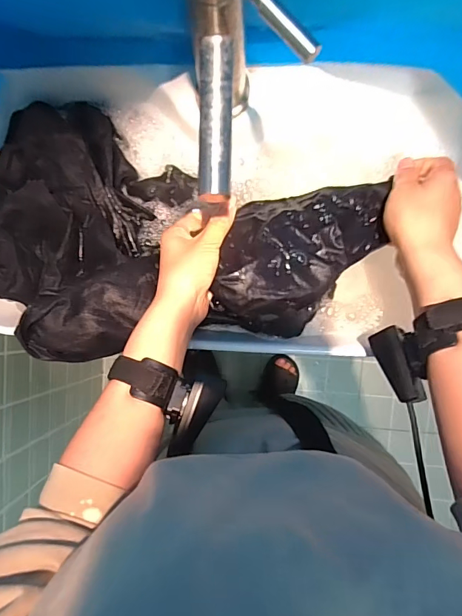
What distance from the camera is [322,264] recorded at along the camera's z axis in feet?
1.399

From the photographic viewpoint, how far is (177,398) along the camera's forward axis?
355mm

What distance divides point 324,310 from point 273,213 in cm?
12.7

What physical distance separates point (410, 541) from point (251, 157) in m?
0.410

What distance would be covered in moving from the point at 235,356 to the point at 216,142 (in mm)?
956

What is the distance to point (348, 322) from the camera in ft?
1.575

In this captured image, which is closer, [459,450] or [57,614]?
[57,614]

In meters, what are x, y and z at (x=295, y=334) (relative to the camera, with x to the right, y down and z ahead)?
(0.066, 0.032, 0.461)

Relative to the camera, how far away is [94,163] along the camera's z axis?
47.3 cm

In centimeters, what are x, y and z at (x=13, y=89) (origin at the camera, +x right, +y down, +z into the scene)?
(-24.2, -23.8, 46.5)

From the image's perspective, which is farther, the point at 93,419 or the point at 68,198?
the point at 68,198

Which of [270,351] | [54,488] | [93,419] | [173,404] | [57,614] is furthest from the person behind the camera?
[270,351]

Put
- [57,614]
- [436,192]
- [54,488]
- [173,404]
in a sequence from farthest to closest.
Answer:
[436,192] → [173,404] → [54,488] → [57,614]

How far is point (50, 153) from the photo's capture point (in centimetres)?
46.2

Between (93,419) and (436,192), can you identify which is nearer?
(93,419)

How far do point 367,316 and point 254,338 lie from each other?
127 millimetres

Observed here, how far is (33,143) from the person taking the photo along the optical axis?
456mm

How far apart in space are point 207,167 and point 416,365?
24.3 cm

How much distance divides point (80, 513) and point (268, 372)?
1.033 meters

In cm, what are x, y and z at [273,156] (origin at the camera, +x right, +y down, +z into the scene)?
(4.2, -16.5, 50.4)

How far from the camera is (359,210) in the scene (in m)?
0.451

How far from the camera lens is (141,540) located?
196mm

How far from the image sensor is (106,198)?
48.0 cm
